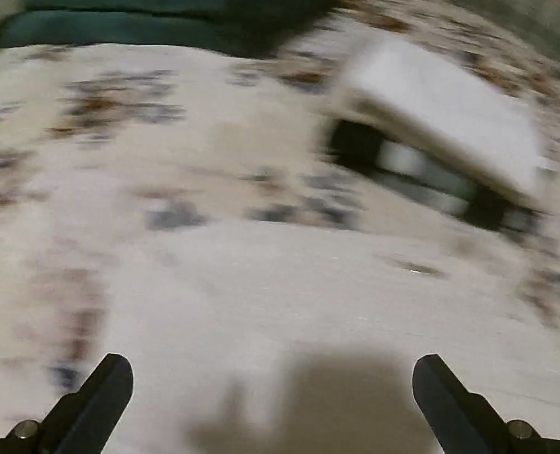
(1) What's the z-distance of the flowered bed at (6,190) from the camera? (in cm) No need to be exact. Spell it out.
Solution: Thirty-three centimetres
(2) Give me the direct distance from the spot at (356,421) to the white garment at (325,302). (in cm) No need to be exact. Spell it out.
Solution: Eleven centimetres
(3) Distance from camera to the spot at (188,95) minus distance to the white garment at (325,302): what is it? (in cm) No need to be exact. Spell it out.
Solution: Seventeen centimetres
